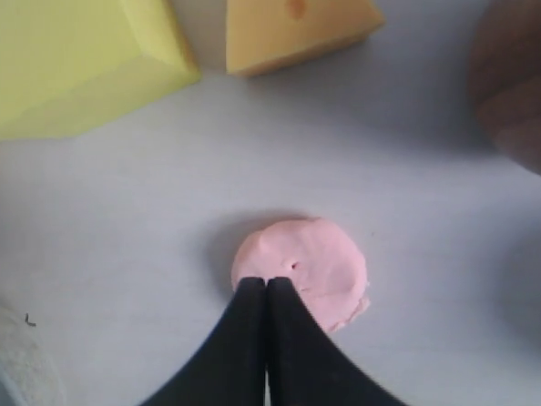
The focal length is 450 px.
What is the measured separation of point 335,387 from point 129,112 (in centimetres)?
14.3

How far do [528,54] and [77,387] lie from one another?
0.212 metres

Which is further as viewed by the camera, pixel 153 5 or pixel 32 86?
pixel 153 5

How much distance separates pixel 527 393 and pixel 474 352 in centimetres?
2.6

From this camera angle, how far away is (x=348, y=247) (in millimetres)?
166

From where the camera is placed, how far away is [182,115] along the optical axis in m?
0.177

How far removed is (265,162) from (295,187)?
0.051ft

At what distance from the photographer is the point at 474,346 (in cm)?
18.2

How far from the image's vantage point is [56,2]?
11.3cm

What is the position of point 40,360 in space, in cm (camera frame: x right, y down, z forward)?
(-9.5, 6.5, 18.9)

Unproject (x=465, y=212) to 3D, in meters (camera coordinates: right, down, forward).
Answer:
(0.074, 0.004, 0.173)

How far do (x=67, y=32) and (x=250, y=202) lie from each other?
9.1 cm

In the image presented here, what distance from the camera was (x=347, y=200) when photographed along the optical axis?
17.6cm

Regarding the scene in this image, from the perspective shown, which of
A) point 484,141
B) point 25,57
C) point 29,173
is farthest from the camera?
point 29,173

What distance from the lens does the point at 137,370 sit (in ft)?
0.656

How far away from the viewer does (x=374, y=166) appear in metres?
0.173

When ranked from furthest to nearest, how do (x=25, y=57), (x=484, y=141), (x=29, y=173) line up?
(x=29, y=173) → (x=484, y=141) → (x=25, y=57)

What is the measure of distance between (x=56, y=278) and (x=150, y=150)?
71 millimetres

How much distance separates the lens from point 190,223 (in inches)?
7.27

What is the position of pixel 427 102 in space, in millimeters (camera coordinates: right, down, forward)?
(58, -37, 167)

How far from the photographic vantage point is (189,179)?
18.1cm

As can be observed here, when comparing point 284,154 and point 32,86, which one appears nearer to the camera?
point 32,86

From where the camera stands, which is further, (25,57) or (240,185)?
(240,185)
